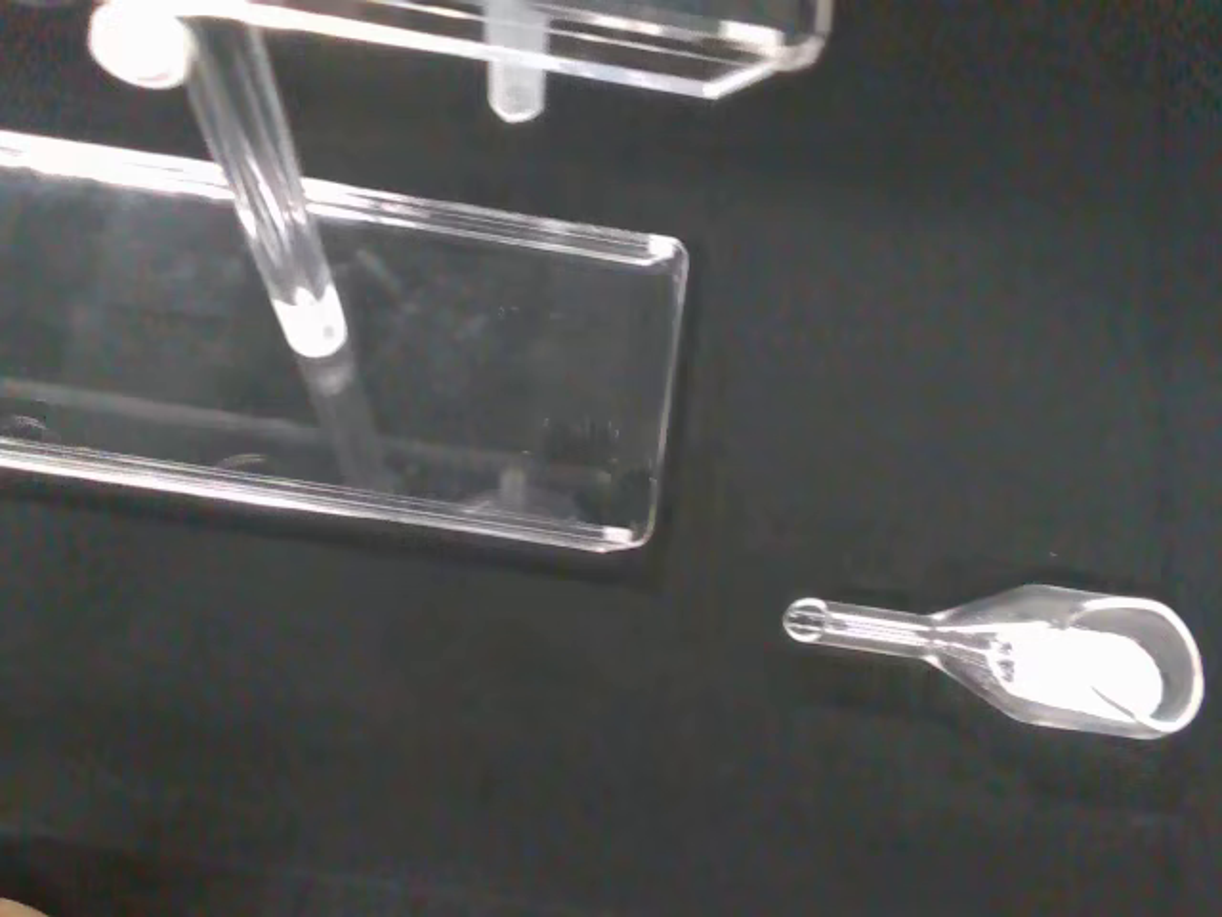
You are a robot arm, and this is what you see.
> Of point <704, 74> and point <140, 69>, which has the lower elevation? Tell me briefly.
Of point <704, 74> and point <140, 69>, point <140, 69> is lower.
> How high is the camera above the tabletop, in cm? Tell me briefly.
The lens's height over the tabletop is 30.3 centimeters.
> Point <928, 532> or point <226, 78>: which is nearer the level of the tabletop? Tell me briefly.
Of point <928, 532> and point <226, 78>, point <928, 532> is lower.
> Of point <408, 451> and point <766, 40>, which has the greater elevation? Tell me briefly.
The one that's higher is point <766, 40>.
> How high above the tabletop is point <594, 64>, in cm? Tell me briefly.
Point <594, 64> is 18.0 centimeters above the tabletop.
